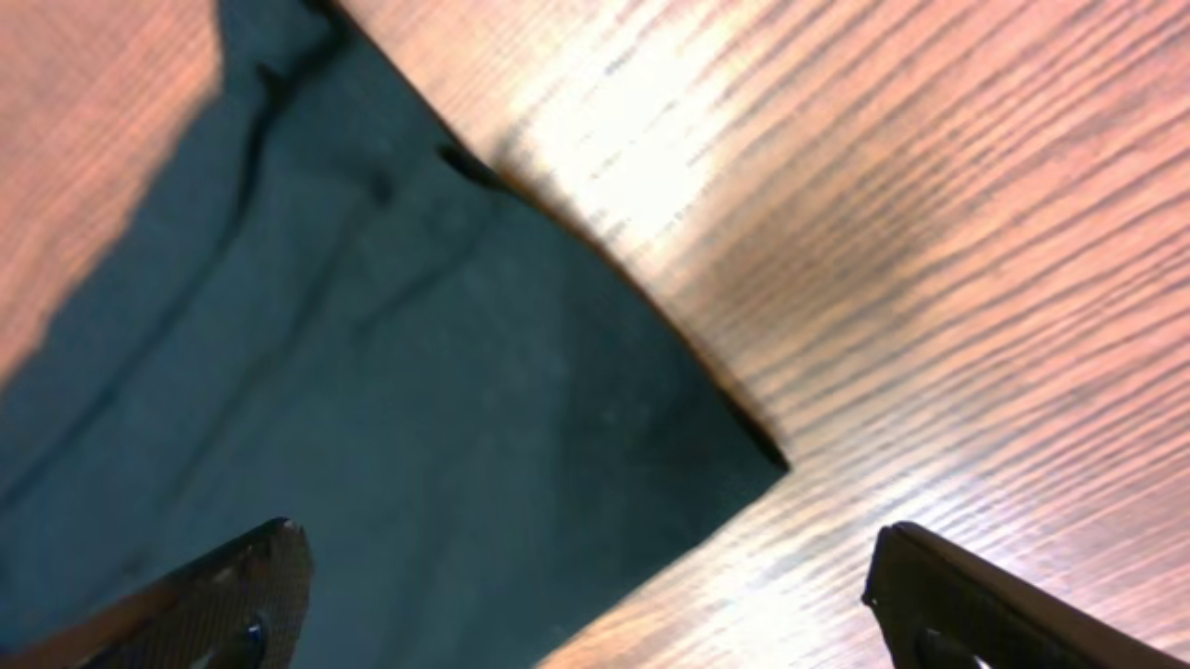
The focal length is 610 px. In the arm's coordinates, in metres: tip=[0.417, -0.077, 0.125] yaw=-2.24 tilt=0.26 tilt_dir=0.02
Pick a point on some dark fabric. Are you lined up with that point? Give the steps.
Dark fabric: at (348, 354)
Where the gripper would land: (652, 347)
Error right in the picture ≈ -0.124 m
Error up in the picture ≈ -0.009 m
Picture right, in the arm's axes = (cos(yaw), sin(yaw)) = (cos(-2.24), sin(-2.24)) = (-0.620, -0.784)
Picture up, in the arm's axes = (-sin(yaw), cos(yaw)) = (0.784, -0.620)
Move = error right × picture right + error up × picture up = -0.124 × (-0.620, -0.784) + (-0.009) × (0.784, -0.620) = (0.070, 0.103) m
New position = tip + move = (0.417, -0.077) + (0.070, 0.103) = (0.487, 0.026) m
Distance to move = √(0.070² + 0.103²) = 0.125 m
Lined up (within 0.02 m)? 0.125 ≥ 0.02, so no
